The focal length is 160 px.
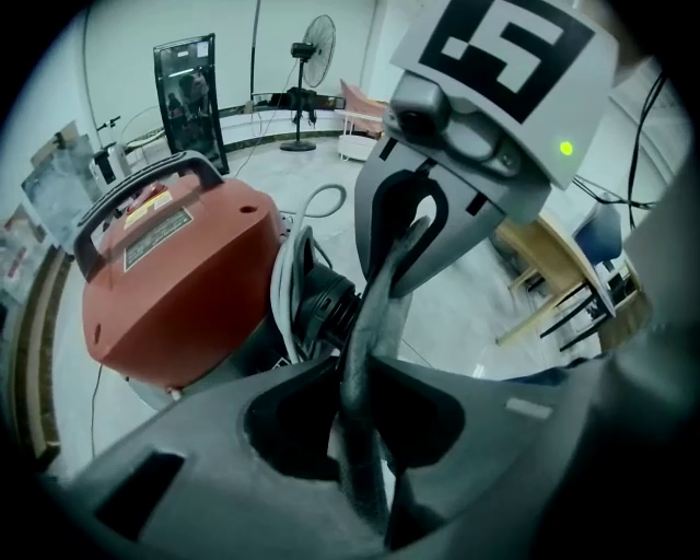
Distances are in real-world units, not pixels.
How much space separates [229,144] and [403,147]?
228.8cm

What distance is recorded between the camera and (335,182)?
1.094 meters

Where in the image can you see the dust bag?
[386, 288]

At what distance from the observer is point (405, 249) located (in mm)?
139

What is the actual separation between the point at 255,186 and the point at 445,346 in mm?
1356

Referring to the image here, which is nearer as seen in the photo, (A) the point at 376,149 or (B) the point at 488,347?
(A) the point at 376,149

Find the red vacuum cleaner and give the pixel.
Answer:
(176,286)

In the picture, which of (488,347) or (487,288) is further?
(487,288)

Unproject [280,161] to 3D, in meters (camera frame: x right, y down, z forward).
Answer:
(-0.622, -1.007, 1.251)

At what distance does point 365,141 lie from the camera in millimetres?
1359

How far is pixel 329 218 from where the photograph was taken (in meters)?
0.831

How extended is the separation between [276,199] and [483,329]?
1.251m

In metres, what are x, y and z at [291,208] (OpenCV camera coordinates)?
(-0.317, -0.353, 0.834)

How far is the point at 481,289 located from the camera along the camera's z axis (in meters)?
0.728

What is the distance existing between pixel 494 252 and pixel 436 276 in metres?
0.701

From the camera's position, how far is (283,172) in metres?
1.105

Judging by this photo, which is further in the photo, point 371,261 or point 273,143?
point 273,143

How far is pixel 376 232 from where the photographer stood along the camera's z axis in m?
0.133

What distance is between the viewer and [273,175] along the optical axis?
105.5 centimetres
